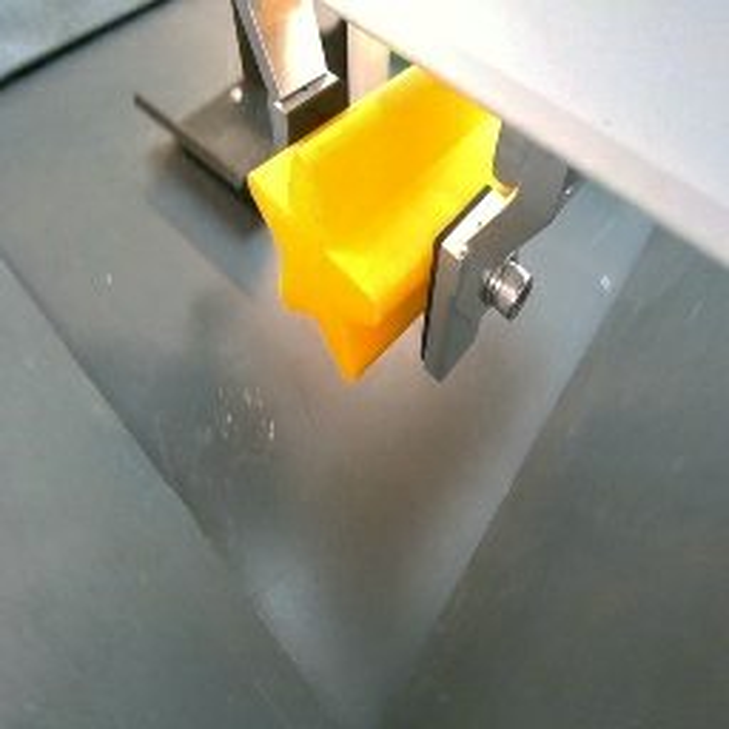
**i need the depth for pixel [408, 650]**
18.8 cm

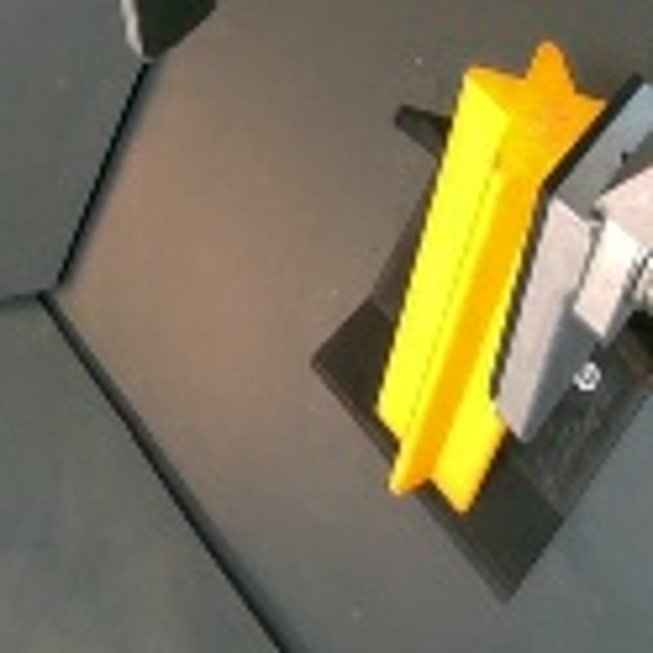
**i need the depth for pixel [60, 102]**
46.5 cm

